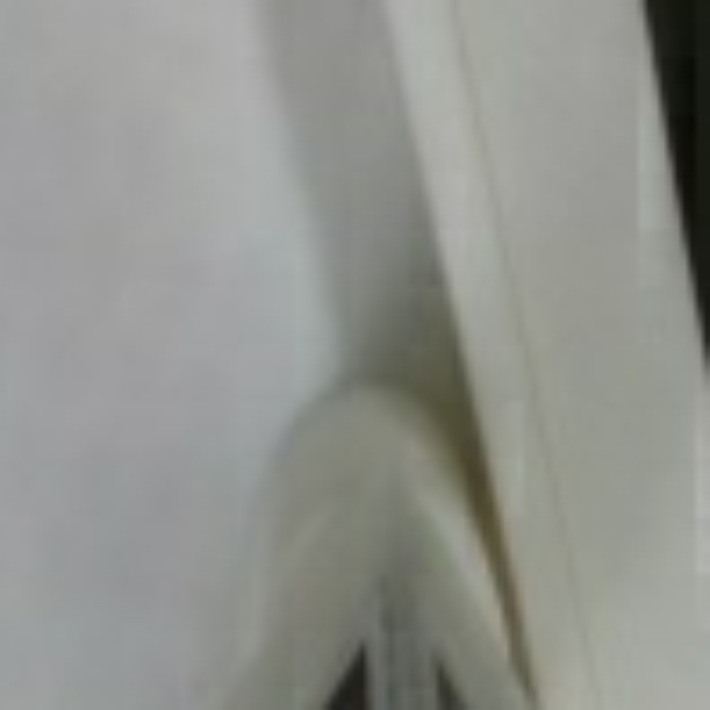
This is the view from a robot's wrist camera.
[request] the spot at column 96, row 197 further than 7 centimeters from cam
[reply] Yes.
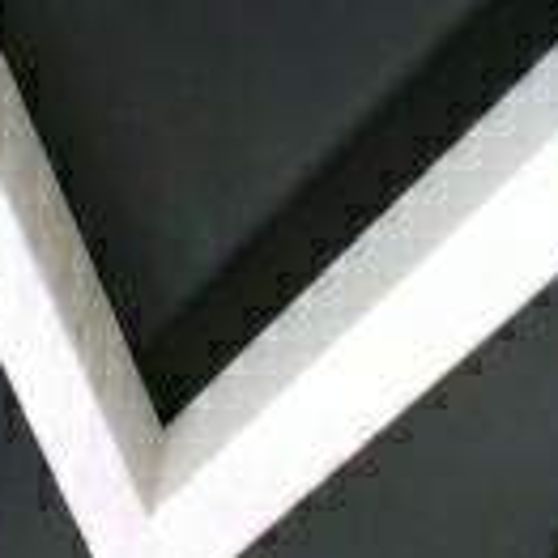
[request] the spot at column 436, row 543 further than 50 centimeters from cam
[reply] No.
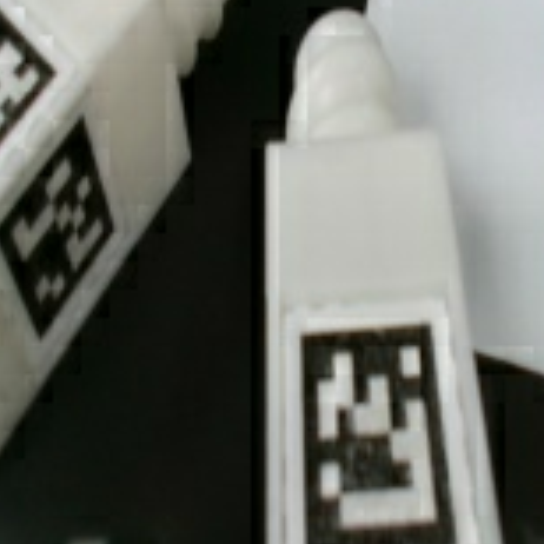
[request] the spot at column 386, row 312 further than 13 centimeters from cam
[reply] No.
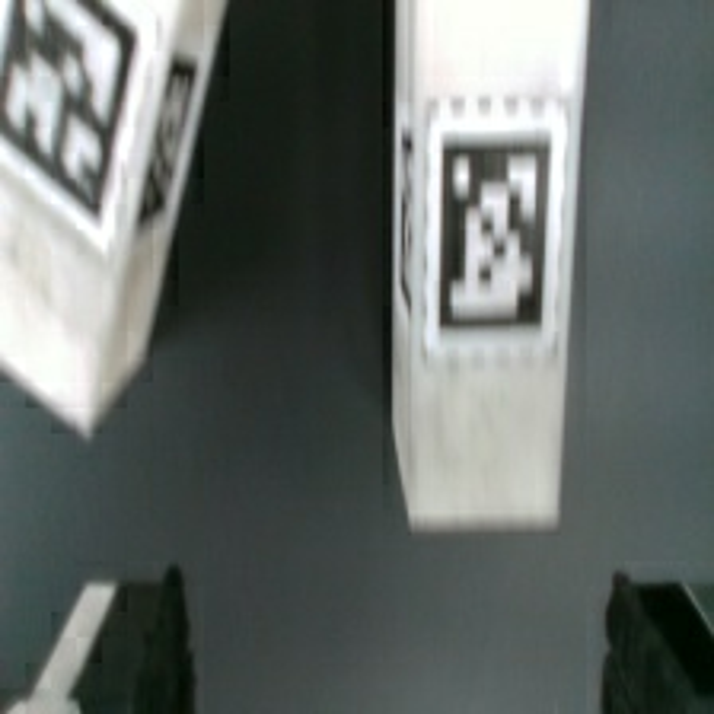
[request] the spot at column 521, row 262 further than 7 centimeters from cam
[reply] Yes.
